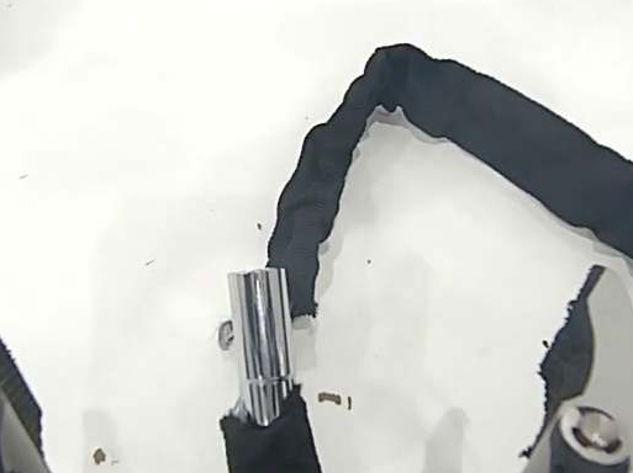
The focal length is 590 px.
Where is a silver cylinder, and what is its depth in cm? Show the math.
Location: (262, 317)
Edges: (257, 269), (267, 424)
Apparent size = sqrt((267 - 257)^2 + (424 - 269)^2) = 155 px
Actual size ≈ 4.9 cm
Depth = focal length * actual size / apparent size = 590 * 4.9 / 155 = 18.7 cm
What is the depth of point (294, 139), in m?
0.273
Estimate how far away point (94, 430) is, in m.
0.208
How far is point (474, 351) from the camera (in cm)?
21.6
